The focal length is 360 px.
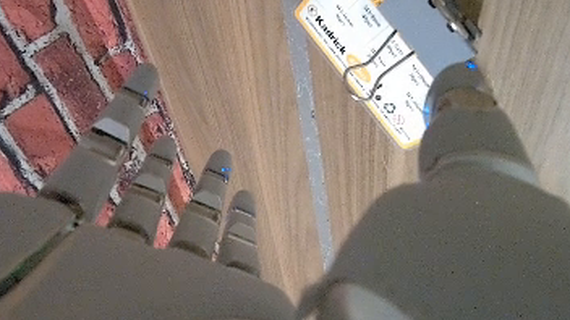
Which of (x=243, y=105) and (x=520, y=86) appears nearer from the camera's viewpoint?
(x=520, y=86)

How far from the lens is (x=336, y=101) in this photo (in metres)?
0.32

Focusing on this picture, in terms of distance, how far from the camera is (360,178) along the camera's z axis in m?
0.36

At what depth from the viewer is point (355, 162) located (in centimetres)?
35.4

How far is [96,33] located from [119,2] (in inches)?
1.95

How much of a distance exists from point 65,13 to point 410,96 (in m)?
0.39

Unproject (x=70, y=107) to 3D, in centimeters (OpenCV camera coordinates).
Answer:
(-26.5, -6.1, 40.3)

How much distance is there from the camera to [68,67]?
0.40 meters

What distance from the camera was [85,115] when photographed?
1.386ft

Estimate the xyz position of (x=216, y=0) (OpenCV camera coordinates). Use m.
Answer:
(-0.067, -0.139, 0.336)

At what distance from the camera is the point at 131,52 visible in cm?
48.1

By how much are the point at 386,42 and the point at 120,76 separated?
1.245ft

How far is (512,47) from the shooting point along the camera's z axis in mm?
228

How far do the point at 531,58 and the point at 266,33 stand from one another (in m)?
0.18

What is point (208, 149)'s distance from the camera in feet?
1.70

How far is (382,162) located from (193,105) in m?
0.26

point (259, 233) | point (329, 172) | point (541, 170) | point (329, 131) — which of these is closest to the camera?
point (541, 170)

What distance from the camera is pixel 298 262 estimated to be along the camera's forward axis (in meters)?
0.55

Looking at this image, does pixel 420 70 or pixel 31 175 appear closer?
pixel 420 70

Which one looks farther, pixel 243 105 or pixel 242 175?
pixel 242 175

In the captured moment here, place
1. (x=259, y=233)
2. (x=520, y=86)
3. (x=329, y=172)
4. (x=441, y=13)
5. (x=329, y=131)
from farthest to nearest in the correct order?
(x=259, y=233) > (x=329, y=172) > (x=329, y=131) > (x=520, y=86) > (x=441, y=13)

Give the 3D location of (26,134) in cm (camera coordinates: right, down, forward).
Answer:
(-29.1, -2.7, 35.8)

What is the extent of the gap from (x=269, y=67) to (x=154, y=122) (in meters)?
0.27
